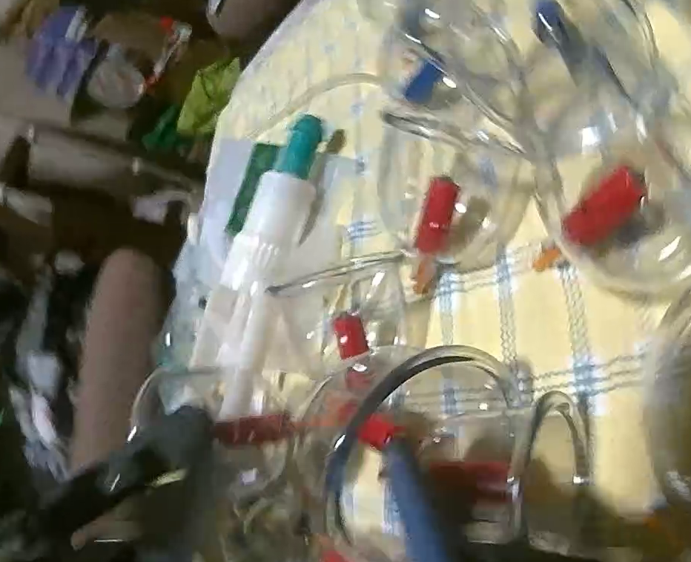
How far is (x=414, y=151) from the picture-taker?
0.265m

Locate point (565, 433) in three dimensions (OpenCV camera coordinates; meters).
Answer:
(0.086, 0.056, 0.155)

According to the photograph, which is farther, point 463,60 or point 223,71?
point 223,71

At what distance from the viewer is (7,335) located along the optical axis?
83.5 cm

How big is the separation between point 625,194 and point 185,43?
49.90 inches

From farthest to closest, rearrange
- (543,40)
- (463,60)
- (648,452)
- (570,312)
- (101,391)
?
(101,391), (463,60), (543,40), (570,312), (648,452)

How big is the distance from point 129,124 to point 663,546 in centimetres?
198.1

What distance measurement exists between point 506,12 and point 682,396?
229 millimetres

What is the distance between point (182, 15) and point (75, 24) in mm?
768

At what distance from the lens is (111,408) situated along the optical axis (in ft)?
2.485

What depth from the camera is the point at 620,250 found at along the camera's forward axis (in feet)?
0.509

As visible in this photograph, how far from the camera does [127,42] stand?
1402 mm

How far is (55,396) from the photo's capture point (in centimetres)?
78.5

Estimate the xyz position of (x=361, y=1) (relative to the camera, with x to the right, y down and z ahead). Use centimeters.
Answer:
(2.2, -27.3, 38.5)

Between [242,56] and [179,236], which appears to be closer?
[179,236]

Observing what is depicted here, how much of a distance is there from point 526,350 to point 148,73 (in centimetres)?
169.7

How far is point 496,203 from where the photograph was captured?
0.210 metres

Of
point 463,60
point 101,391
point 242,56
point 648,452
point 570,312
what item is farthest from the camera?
point 242,56

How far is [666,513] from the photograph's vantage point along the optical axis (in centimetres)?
11.3

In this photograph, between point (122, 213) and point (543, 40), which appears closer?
point (543, 40)

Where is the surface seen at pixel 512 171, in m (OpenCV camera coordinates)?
(0.081, -0.053, 0.207)

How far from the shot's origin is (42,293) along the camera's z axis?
89.9cm

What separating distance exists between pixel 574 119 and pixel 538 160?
0.090 feet
